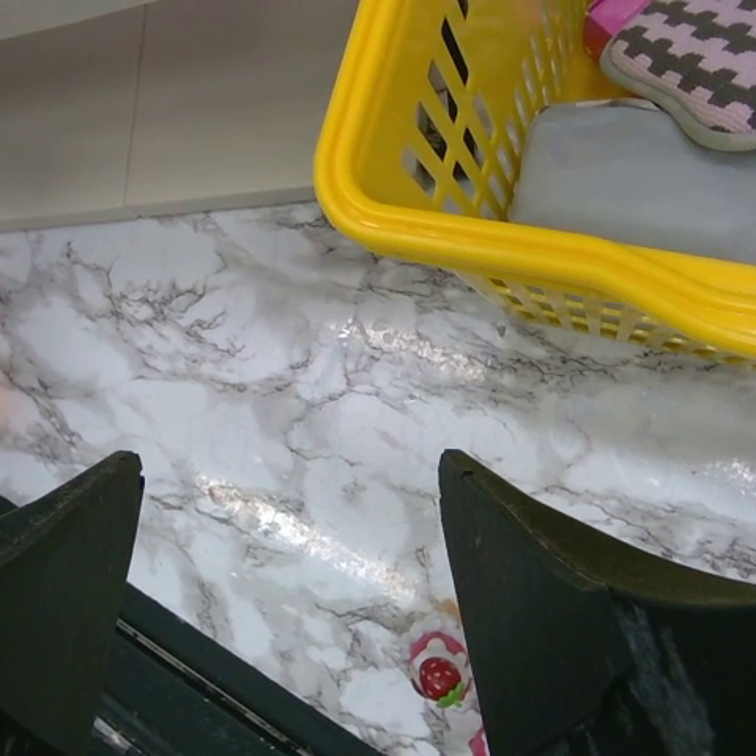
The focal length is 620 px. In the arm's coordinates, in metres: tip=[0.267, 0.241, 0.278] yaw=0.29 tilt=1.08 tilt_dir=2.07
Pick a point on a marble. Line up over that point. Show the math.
Marble: pixel (289, 377)
Spot straight below the gripper: (455, 478)
Offset right in the picture ≈ -0.113 m
Offset up in the picture ≈ 0.072 m
Picture right, in the arm's axes = (cos(yaw), sin(yaw)) = (cos(0.29), sin(0.29)) = (0.958, 0.286)
Picture up, in the arm's axes = (-sin(yaw), cos(yaw)) = (-0.286, 0.958)
Move = offset right × picture right + offset up × picture up = -0.113 × (0.958, 0.286) + 0.072 × (-0.286, 0.958) = (-0.129, 0.037) m
Goal = tip + move = (0.267, 0.241) + (-0.129, 0.037) = (0.138, 0.278) m
Distance to move = √((-0.129)² + 0.037²) = 0.134 m
Lined up to begin with (within 0.02 m)? 0.134 ≥ 0.02, so no
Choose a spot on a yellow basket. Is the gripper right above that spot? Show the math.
Yellow basket: pixel (443, 82)
Spot straight below the gripper: (455, 478)
Offset right in the picture ≈ 0.031 m
Offset up in the picture ≈ 0.143 m
Picture right, in the arm's axes = (cos(yaw), sin(yaw)) = (cos(0.29), sin(0.29)) = (0.958, 0.286)
Picture up, in the arm's axes = (-sin(yaw), cos(yaw)) = (-0.286, 0.958)
Move = offset right × picture right + offset up × picture up = 0.031 × (0.958, 0.286) + 0.143 × (-0.286, 0.958) = (-0.011, 0.146) m
Goal = tip + move = (0.267, 0.241) + (-0.011, 0.146) = (0.256, 0.387) m
Distance to move = √((-0.011)² + 0.146²) = 0.146 m
Lined up (within 0.02 m)? 0.146 ≥ 0.02, so no
